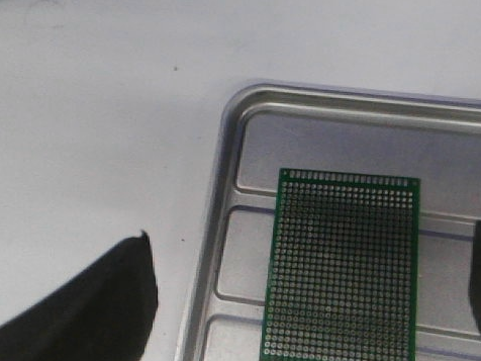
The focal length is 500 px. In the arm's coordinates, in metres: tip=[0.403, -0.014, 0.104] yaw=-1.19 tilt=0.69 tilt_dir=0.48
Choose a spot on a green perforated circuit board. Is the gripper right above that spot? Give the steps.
Green perforated circuit board: at (341, 290)
Going straight down, the gripper lands at: (333, 282)
Error right in the image ≈ 0.003 m
Error up in the image ≈ -0.003 m
Image right, in the arm's axes = (cos(yaw), sin(yaw)) = (cos(-1.19), sin(-1.19)) = (0.372, -0.928)
Image up, in the arm's axes = (-sin(yaw), cos(yaw)) = (0.928, 0.372)
Move = error right × image right + error up × image up = 0.003 × (0.372, -0.928) + (-0.003) × (0.928, 0.372) = (-0.002, -0.004) m
Target = tip + move = (0.403, -0.014) + (-0.002, -0.004) = (0.401, -0.018) m
Length of the move = √((-0.002)² + (-0.004)²) = 0.004 m
Lined up (within 0.02 m)? 0.004 < 0.02, so yes
